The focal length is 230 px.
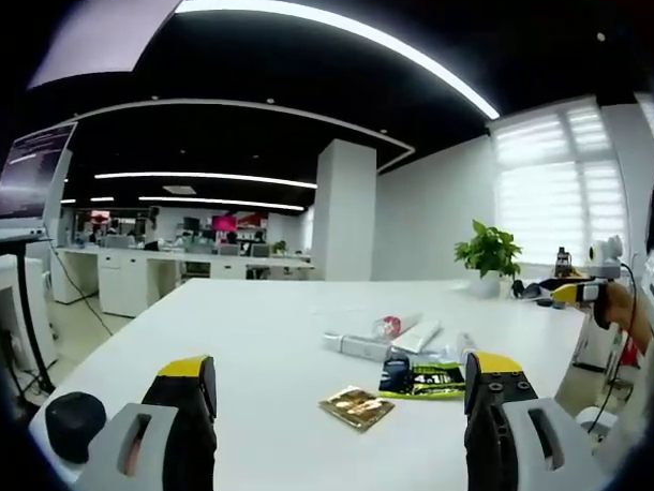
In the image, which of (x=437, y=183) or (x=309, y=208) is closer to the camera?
(x=437, y=183)

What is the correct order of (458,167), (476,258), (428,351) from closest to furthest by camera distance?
(428,351) < (476,258) < (458,167)

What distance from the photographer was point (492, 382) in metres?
0.059

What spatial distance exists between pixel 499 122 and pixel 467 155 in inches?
27.60

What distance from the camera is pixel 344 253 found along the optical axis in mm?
3247

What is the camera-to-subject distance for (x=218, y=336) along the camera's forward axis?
369mm

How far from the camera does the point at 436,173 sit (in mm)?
3007

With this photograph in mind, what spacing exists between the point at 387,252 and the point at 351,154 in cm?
173.9

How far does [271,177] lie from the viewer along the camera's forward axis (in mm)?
4585

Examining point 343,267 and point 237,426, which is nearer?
point 237,426

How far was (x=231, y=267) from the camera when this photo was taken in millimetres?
2327

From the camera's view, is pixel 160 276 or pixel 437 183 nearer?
pixel 160 276

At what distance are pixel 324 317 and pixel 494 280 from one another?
870mm

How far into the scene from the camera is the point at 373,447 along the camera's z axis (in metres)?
0.142

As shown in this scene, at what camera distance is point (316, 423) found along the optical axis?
177 mm

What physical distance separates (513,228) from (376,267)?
2.482m

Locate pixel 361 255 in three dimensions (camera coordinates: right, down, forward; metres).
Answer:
(0.516, 0.151, 3.348)

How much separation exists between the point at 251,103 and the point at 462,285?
297.1 centimetres

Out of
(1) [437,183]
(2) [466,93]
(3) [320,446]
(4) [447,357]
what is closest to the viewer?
(3) [320,446]

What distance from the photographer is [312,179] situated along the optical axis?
4749 millimetres

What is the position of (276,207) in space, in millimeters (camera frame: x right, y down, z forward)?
(-1265, -946, 5508)

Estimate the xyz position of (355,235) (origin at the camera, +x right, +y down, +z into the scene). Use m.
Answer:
(0.415, -0.149, 3.310)

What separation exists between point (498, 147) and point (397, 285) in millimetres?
2431
